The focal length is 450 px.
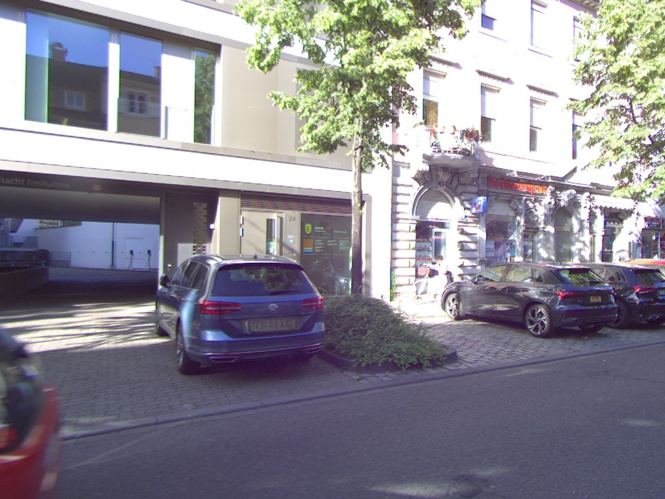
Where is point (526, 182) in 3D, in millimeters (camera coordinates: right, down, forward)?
(7473, -2480, 16729)

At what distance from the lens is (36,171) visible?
10.9 meters

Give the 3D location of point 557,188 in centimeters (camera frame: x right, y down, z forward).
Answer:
(916, -238, 1752)

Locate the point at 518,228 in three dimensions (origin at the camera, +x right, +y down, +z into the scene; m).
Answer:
(7.23, -0.79, 16.84)

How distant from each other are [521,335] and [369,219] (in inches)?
251

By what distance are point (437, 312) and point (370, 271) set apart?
2.92m

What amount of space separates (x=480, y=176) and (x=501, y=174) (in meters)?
1.08

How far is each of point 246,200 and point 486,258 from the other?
9736 mm

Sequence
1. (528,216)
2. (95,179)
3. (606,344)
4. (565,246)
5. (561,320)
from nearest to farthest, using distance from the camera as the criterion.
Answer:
(606,344), (561,320), (95,179), (528,216), (565,246)

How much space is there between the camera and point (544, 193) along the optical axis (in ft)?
56.2

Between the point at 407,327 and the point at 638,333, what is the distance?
17.0 feet

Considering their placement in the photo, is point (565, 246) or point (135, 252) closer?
point (565, 246)

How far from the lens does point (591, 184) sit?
18006 mm

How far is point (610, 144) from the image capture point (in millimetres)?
11550

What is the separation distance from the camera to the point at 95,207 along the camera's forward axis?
18.2 m

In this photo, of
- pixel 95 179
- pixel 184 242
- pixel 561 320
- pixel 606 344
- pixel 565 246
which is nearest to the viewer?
pixel 606 344

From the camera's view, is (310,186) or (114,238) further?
(114,238)

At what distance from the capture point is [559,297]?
8.06m

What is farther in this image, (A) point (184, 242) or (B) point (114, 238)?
(B) point (114, 238)

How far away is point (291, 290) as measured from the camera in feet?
18.7

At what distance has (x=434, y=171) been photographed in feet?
48.3

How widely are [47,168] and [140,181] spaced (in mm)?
2013

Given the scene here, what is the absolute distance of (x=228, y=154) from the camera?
11.9 metres
